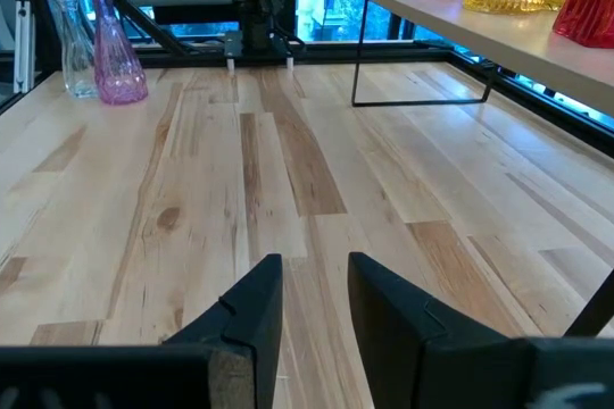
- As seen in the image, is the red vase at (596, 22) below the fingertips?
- No
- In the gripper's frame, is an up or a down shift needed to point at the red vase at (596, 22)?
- Up
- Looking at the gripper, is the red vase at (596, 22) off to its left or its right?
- Right
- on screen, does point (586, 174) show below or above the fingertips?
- Above
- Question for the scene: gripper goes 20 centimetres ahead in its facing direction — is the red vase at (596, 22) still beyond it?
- No
